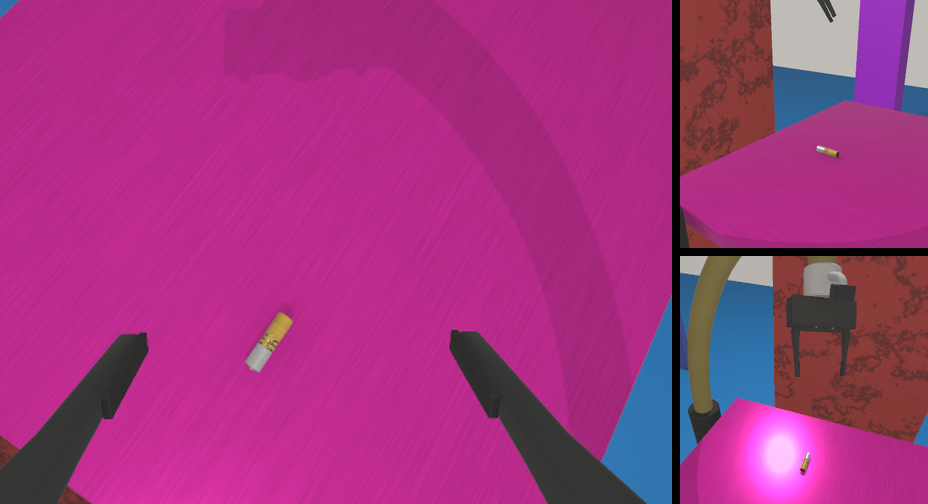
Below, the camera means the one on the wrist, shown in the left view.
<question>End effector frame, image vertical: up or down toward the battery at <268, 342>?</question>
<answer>Down.</answer>
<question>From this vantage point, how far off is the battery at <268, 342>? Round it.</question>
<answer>39 cm.</answer>
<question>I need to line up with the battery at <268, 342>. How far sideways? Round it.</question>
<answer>Left: 2 cm.</answer>
